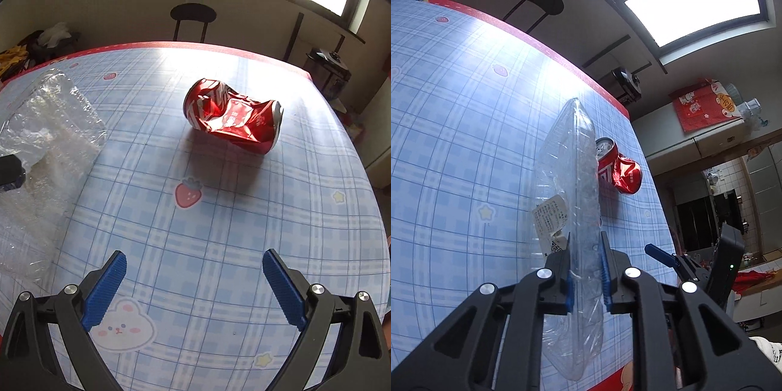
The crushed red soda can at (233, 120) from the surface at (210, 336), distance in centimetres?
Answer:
Approx. 21.0 cm.
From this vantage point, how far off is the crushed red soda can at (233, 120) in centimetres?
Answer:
Approx. 17.8 cm.
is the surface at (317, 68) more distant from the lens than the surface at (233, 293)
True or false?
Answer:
True.
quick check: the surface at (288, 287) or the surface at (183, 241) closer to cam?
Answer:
The surface at (288, 287).
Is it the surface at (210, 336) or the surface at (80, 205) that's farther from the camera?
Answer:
The surface at (80, 205).
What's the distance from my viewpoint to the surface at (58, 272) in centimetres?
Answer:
Approx. 14.2 cm.
